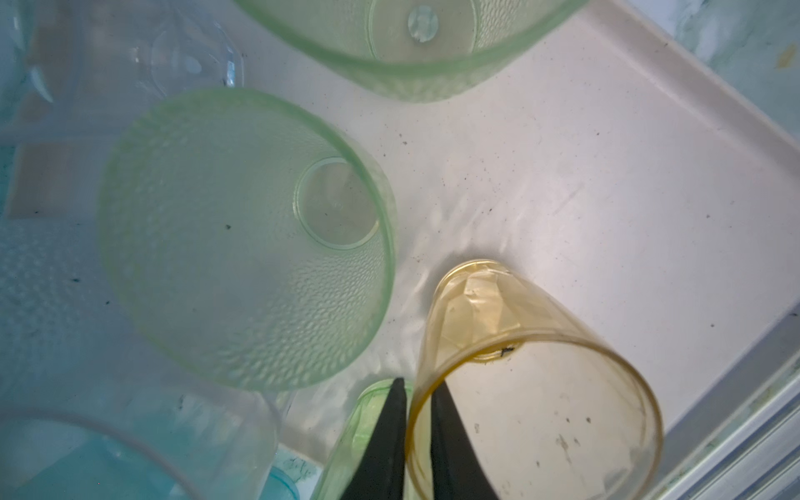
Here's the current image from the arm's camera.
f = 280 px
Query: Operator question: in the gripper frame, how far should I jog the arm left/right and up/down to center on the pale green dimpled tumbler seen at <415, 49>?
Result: 0.1 centimeters to the right, then 10.0 centimeters up
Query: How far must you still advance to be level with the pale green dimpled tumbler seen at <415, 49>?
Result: roughly 8.7 centimeters
